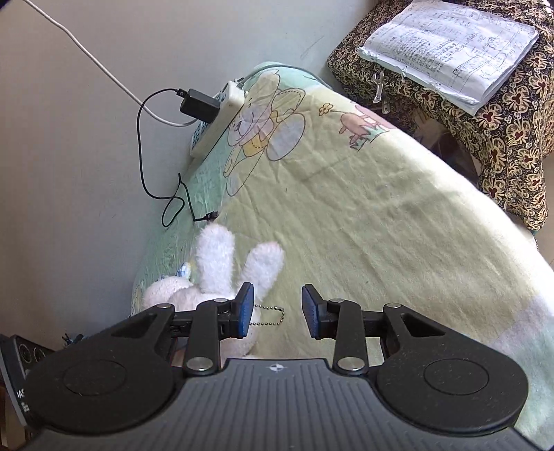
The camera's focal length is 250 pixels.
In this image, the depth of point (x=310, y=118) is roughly 26cm.
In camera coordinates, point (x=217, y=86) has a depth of 50cm.
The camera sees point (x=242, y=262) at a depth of 27cm.
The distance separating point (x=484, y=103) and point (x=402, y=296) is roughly 27cm.
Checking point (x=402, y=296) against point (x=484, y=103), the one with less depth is point (x=402, y=296).
